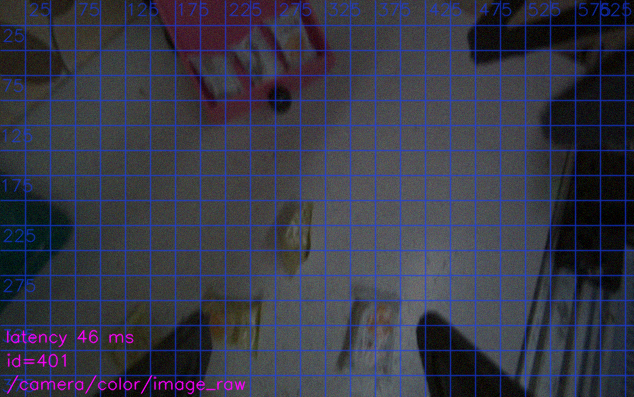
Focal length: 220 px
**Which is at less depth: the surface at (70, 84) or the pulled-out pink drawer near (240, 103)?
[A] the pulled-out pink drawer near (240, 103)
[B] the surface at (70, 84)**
A

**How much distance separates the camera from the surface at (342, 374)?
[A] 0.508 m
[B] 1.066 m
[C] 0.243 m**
C

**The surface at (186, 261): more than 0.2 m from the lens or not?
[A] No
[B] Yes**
B

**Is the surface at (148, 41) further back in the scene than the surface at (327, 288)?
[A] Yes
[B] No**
A

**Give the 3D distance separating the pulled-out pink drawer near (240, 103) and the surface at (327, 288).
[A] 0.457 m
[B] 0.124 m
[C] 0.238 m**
C

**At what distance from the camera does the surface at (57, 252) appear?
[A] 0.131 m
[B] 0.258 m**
B

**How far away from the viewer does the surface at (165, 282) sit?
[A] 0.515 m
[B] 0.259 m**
B

